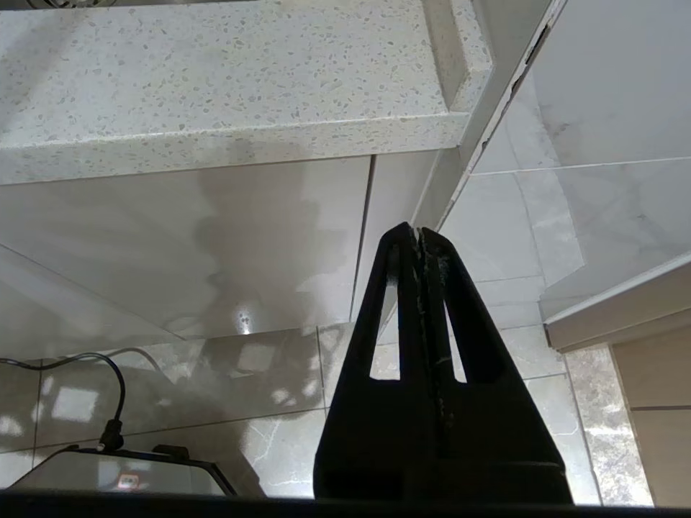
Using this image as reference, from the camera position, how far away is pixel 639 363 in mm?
918

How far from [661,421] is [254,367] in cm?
86.5

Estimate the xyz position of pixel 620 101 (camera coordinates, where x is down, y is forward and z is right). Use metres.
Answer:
(-0.096, 0.272, 0.167)

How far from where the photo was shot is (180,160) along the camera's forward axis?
30.6cm

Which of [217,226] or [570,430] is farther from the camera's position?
[570,430]

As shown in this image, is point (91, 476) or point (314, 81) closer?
point (314, 81)

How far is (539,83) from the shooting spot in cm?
24.7

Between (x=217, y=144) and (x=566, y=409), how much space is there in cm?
98.3

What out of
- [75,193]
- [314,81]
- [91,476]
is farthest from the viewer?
[91,476]

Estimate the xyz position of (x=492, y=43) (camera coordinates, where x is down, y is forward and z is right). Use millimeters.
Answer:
(-117, 248, 80)

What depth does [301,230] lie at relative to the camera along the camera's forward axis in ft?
1.655

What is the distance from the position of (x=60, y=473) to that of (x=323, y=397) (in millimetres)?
508

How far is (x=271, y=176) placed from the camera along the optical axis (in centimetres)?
38.0

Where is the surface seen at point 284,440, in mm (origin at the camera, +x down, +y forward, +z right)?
(411, 1062, -136)

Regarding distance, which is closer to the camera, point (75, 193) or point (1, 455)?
point (75, 193)

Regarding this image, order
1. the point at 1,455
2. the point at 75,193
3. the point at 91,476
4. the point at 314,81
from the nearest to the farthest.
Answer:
the point at 314,81 < the point at 75,193 < the point at 91,476 < the point at 1,455

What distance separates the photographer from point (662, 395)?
0.870 metres

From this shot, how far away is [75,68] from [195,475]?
73.0 centimetres

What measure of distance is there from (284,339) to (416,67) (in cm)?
88.1

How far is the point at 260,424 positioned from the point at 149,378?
27.6 cm

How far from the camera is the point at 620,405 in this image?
988 mm

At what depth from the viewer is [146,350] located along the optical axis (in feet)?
3.611

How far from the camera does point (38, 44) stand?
298mm
